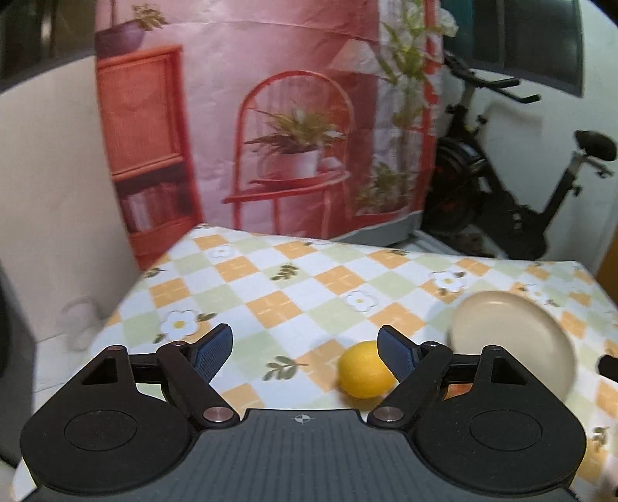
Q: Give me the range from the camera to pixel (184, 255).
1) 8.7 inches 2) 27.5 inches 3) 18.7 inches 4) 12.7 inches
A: 3) 18.7 inches
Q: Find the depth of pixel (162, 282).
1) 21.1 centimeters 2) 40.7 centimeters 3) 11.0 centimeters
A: 2) 40.7 centimeters
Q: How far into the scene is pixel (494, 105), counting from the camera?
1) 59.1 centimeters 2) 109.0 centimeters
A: 2) 109.0 centimeters
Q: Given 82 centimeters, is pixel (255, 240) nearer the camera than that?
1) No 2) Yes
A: 2) Yes
